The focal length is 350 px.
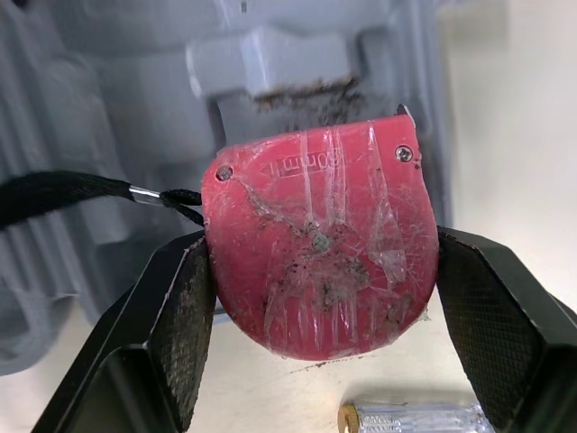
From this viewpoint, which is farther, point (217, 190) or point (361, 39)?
point (361, 39)

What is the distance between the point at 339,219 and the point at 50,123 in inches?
3.24

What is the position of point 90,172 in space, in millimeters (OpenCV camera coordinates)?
(-58, -13, 102)

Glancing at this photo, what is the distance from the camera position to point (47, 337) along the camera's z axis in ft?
0.340

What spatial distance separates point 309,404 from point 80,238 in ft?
0.367

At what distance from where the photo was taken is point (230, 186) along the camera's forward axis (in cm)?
8.7

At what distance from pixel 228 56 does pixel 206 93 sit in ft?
0.042

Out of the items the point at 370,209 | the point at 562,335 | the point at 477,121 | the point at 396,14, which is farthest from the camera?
the point at 477,121

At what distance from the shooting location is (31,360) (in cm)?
10.4

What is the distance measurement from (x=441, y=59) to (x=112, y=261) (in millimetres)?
119

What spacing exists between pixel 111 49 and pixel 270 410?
0.144m

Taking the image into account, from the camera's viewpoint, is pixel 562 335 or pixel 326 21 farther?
pixel 326 21

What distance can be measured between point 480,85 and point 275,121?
75mm

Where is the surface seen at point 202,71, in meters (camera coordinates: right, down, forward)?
(-0.026, -0.044, 0.107)

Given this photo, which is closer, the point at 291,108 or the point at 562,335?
the point at 562,335

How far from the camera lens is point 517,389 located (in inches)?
2.41

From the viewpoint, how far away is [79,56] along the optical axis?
0.327 feet

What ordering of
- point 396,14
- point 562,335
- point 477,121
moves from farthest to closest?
point 477,121
point 396,14
point 562,335

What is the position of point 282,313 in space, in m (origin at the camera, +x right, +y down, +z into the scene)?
(-0.001, 0.023, 0.082)

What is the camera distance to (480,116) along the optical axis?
0.418 ft

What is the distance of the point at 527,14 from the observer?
12.1 cm

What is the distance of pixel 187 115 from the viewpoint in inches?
4.30

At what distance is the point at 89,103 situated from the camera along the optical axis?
10.2 cm
